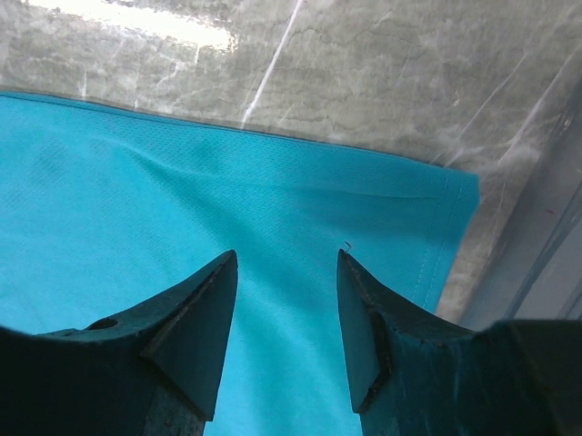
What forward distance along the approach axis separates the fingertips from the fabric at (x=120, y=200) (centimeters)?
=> 4.4
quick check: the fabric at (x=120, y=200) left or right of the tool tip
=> left
